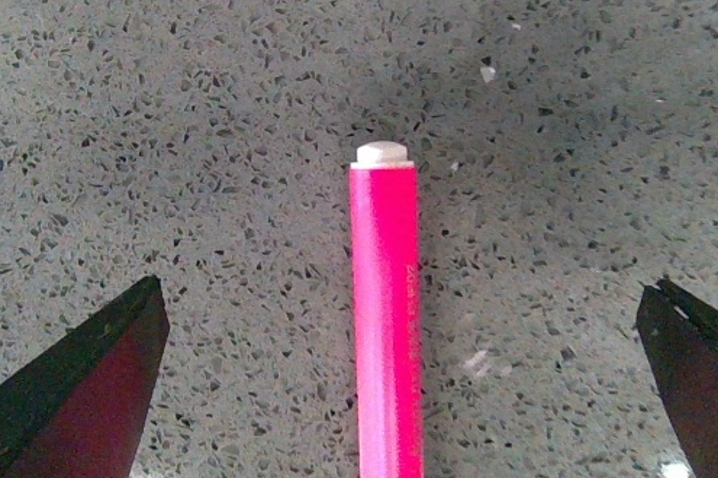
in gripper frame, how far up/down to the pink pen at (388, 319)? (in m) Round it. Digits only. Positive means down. 0.03
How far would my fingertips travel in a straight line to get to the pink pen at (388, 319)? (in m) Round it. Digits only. 0.04
